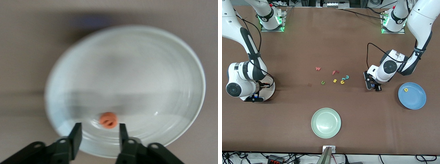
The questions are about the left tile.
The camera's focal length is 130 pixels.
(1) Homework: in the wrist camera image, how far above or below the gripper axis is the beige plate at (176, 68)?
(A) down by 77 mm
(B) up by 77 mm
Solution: B
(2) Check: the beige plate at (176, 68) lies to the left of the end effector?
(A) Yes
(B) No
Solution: B
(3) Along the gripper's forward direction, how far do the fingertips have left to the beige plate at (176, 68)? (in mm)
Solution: 5 mm
